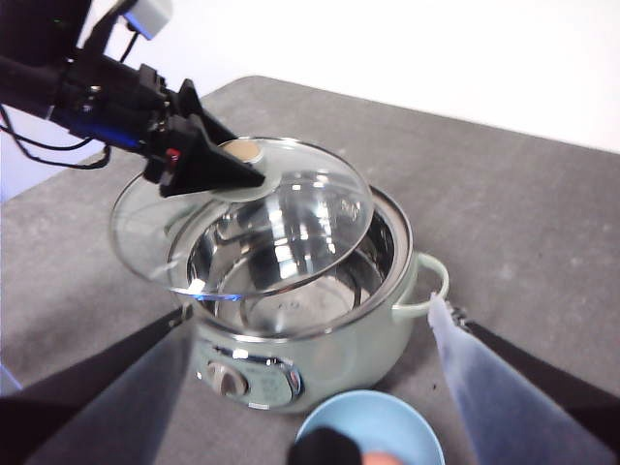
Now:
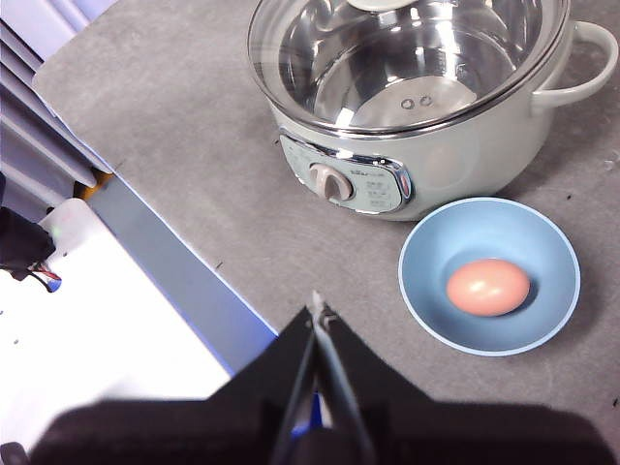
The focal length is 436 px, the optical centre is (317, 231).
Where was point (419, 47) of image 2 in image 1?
[307, 254]
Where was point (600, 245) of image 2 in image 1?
[462, 432]
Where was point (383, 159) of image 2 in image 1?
[275, 359]
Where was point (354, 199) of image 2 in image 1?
[249, 394]
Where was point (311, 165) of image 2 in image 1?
[209, 362]
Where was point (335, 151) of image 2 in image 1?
[232, 351]
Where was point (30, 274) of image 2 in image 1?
out of view
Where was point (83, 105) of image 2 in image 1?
out of view
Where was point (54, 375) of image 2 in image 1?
out of view
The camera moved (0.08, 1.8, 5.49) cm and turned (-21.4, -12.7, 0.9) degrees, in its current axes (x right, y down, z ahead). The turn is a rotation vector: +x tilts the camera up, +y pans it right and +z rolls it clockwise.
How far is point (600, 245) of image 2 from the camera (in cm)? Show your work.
In image 1: (462, 432)
Lens distortion: small
Without the rotation = (462, 432) rotated by (21.4, 12.7, -0.9) degrees = (562, 263)
Shift in x = 562 - 600 = -38 px
Pixels from centre = 562 - 317 = 245 px
Depth = (focal length * move right - pixels from centre * move ahead) / shift = (436 * 0.08 - 245 * 5.49) / (-38) = (34.88 - 1345.05) / (-38) = -1310.17 / (-38) = 34.5 cm
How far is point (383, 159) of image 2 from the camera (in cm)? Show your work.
In image 1: (275, 359)
Lens distortion: small
Without the rotation = (275, 359) rotated by (21.4, 12.7, -0.9) degrees = (374, 192)
Shift in y = 192 - 159 = 33 px
Pixels from centre = 192 - 231 = -39 px
Depth = (focal length * move down - pixels from centre * move ahead) / shift = (436 * 1.8 - (-39) * 5.49) / 33 = (784.8 - (-214.11)) / 33 = 998.91 / 33 = 30.3 cm
